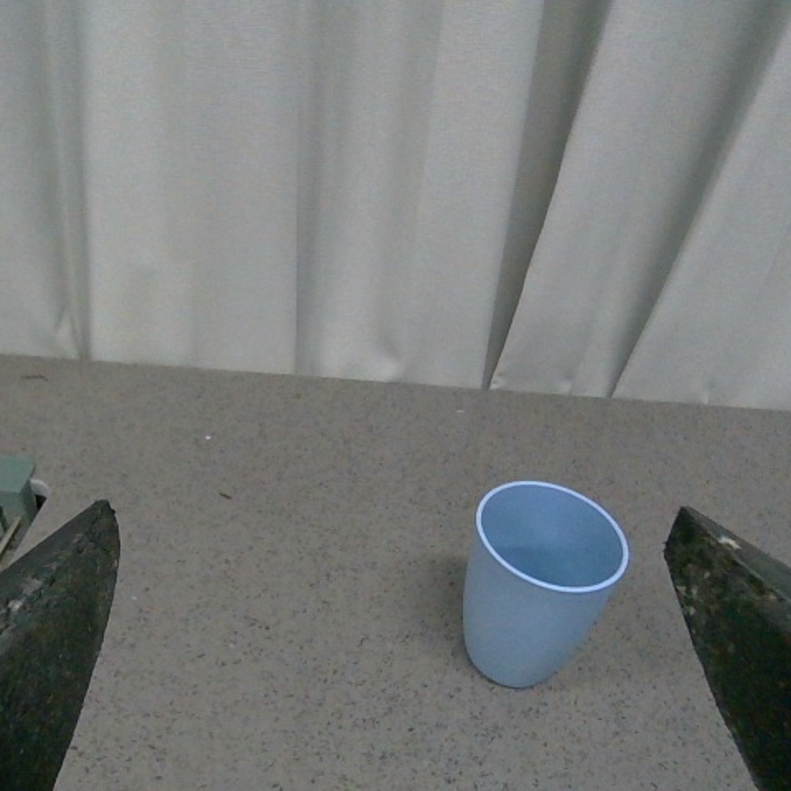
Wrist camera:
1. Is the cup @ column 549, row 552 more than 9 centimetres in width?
no
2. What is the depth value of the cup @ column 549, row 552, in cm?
39.3
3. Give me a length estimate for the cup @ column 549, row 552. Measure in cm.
11.6
